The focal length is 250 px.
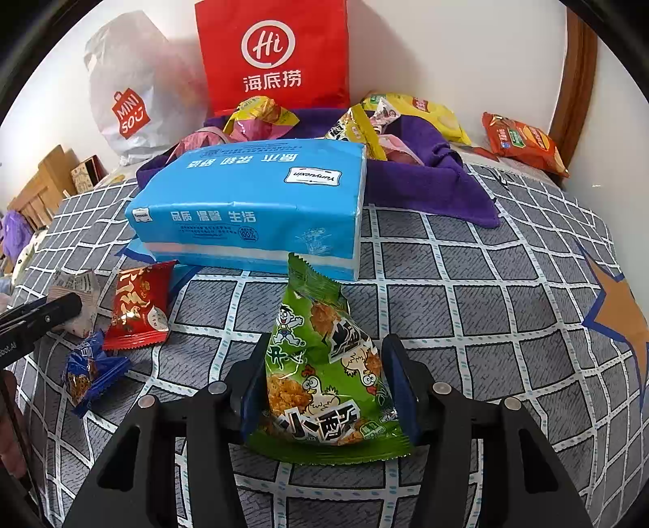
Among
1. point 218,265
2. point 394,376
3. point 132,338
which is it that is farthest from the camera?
point 218,265

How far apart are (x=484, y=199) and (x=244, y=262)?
0.632 feet

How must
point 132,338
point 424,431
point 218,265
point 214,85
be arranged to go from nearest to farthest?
point 424,431, point 132,338, point 218,265, point 214,85

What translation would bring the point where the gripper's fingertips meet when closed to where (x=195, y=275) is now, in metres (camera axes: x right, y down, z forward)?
(-0.091, -0.037, 0.022)

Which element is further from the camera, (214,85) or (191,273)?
(214,85)

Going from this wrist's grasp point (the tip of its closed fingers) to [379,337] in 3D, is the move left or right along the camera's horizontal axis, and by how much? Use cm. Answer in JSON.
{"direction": "right", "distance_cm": 2.4}

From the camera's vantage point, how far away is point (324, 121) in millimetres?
313

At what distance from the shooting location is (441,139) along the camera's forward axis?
0.750ft

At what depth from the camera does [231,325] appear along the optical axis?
12.8 cm

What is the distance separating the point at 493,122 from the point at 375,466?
0.51 meters

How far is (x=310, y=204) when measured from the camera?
0.353 ft

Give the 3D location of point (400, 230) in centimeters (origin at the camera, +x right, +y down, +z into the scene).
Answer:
(5.2, -3.4, 17.6)

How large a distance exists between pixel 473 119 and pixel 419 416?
530 mm

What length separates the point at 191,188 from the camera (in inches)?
4.77

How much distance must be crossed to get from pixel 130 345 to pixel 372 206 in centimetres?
20.1

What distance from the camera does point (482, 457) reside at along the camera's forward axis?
7.5cm

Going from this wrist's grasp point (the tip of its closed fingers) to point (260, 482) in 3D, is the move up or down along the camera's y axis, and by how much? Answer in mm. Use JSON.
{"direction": "down", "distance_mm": 46}

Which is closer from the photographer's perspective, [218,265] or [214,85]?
[218,265]

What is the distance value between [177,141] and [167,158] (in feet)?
0.53

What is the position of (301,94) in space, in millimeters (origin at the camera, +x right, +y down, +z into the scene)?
(-41, -268, 297)

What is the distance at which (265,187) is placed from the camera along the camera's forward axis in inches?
4.51

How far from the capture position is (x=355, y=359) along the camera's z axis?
87 millimetres

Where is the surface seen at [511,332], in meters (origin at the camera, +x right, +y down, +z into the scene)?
(0.109, 0.033, 0.118)

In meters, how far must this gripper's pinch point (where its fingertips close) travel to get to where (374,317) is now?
0.03

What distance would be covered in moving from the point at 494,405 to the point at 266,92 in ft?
1.41

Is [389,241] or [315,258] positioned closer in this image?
[315,258]

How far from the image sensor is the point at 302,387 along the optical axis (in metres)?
0.08
